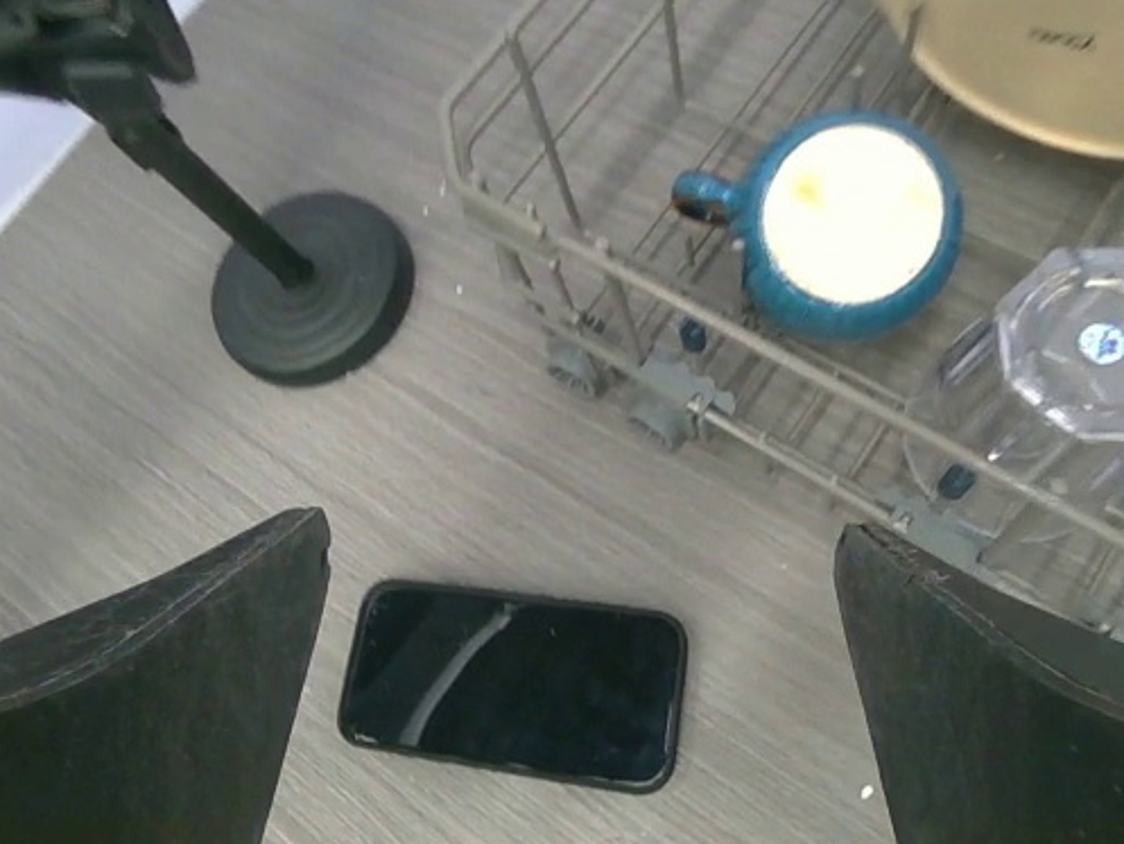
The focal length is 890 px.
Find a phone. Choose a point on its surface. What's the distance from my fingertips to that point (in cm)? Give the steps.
Where the fingertips would meet: at (577, 545), depth ≈ 14.9 cm
Phone: at (482, 677), depth ≈ 38.5 cm
Forward = object depth - fingertip depth = 38.5 - 14.9 = 23.6 cm
Right of the fingertips ≈ -4.5 cm
Down from the fingertips ≈ 8.6 cm
Total distance = √(forward² + right² + down²) = √(23.6² + (-4.5)² + 8.6²) = 25.5 cm
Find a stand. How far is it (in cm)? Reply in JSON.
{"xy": [315, 274], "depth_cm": 46.3}
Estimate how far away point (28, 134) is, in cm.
56.9
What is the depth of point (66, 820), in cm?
7.7
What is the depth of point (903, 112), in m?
0.447
